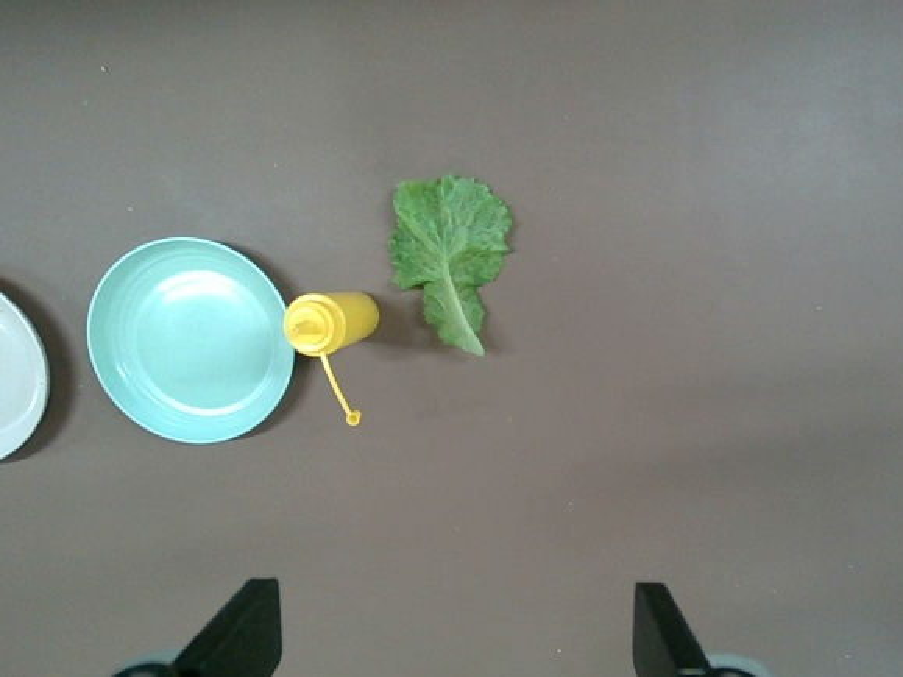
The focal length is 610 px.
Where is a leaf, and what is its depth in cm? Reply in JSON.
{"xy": [448, 248], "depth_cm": 56.4}
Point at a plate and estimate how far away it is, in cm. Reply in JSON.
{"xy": [192, 354], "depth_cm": 59.2}
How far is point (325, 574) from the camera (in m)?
0.640
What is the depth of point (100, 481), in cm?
62.2
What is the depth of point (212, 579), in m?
0.641
